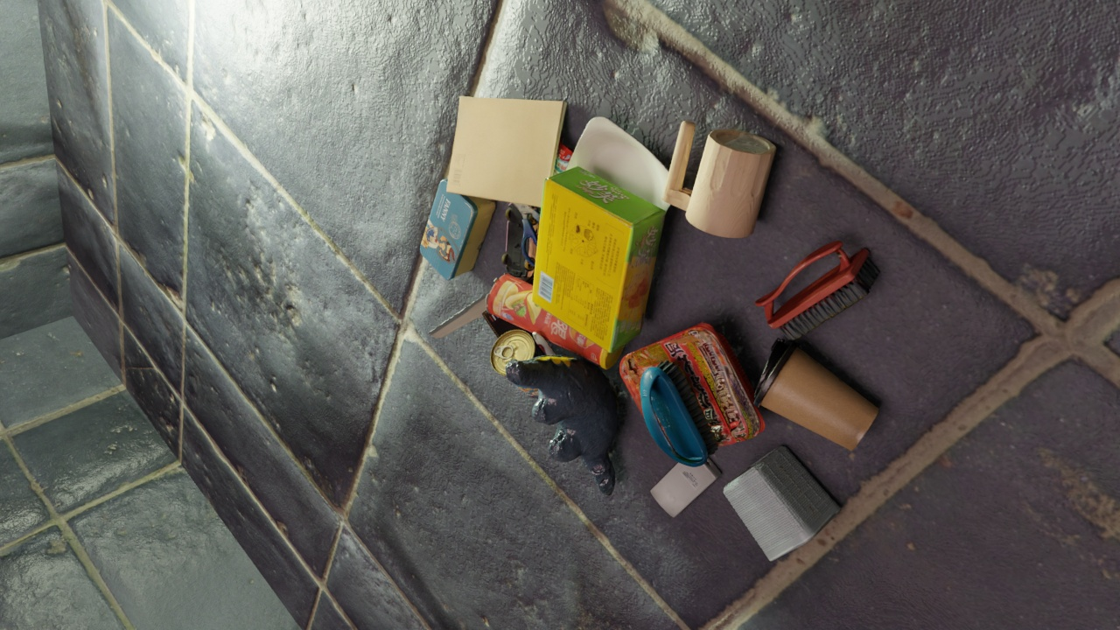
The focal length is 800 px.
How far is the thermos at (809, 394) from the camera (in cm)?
97.0
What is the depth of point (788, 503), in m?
1.016
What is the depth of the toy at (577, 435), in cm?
121.5
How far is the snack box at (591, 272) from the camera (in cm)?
109.0
